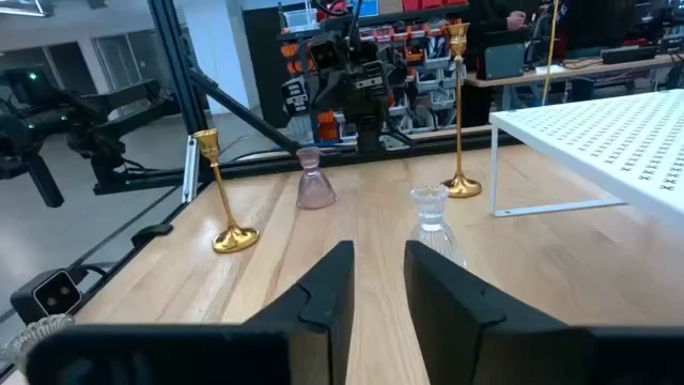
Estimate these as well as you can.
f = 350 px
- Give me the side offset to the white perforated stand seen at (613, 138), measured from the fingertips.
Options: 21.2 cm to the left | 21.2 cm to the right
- 21.2 cm to the right
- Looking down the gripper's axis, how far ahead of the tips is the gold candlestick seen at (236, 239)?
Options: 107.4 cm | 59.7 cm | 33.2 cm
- 33.2 cm
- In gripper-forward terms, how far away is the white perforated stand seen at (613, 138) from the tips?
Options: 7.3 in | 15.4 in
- 7.3 in
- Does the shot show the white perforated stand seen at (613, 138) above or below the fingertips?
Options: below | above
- above
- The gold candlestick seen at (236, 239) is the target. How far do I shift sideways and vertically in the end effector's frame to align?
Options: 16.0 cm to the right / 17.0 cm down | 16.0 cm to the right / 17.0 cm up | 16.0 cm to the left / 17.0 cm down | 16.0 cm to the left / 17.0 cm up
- 16.0 cm to the left / 17.0 cm down
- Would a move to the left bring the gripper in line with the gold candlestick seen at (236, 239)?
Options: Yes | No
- Yes
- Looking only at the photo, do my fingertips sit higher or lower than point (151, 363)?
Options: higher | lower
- higher
